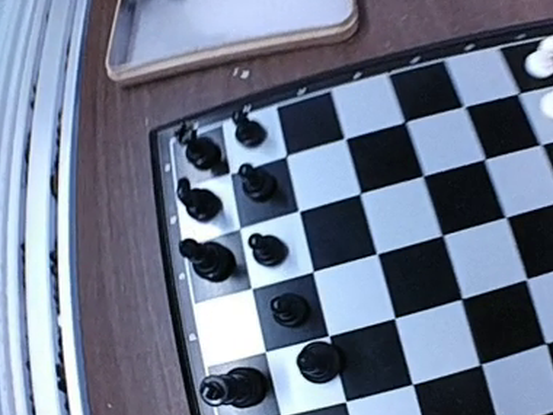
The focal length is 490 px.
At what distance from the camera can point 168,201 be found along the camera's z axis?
269 millimetres

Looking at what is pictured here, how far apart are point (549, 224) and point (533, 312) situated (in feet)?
0.142

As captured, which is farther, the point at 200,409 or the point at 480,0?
the point at 480,0

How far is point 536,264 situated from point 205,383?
6.20 inches

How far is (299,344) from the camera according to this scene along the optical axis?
0.739ft

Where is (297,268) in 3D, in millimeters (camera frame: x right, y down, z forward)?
(10, 29, 237)

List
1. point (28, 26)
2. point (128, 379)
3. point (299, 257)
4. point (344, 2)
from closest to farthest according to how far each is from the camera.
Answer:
point (299, 257) < point (128, 379) < point (344, 2) < point (28, 26)

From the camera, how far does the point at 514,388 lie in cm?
19.2

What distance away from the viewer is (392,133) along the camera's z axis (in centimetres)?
24.6

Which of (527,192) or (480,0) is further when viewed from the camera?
(480,0)

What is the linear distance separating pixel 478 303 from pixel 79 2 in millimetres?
378

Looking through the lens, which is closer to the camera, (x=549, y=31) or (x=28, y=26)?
(x=549, y=31)

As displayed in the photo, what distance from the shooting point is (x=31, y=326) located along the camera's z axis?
0.290m

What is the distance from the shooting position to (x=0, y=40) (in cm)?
39.0

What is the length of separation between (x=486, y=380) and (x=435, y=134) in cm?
12.3

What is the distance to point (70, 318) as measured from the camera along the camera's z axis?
0.930 feet

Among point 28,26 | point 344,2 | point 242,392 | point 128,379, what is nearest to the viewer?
point 242,392

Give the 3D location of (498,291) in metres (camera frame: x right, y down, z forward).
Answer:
(0.101, 0.038, 0.207)

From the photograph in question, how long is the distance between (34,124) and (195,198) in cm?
18.7

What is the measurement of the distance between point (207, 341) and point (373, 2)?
0.743 feet

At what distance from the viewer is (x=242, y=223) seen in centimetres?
25.2

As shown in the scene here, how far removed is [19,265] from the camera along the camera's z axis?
310 millimetres

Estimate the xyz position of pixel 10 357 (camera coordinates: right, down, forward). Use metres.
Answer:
(-0.180, 0.094, 0.288)
